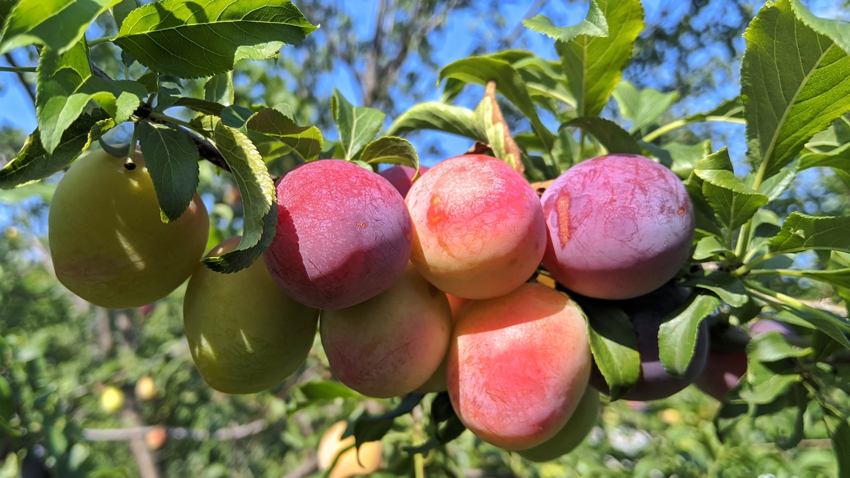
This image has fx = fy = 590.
### I'm curious how long the cluster of plums at <406, 279> is. I need it in centimetres. Leave out the unit.
20.8

### What width must the gripper clear to close on the dark purple plum at <616, 227>, in centimetres? Leave out the unit.
5.1

### Looking at this photo, what's the depth of the cluster of plums at <406, 279>, in centimetres? Leave out the unit.
20.4

### How far should the jaws open to grab the green plum at <244, 328>, in centimetres? Leave out the unit.
4.7

### will need to grip the plum at <519, 367>, how wide is it
I need it in centimetres. Leave out the unit.
4.7

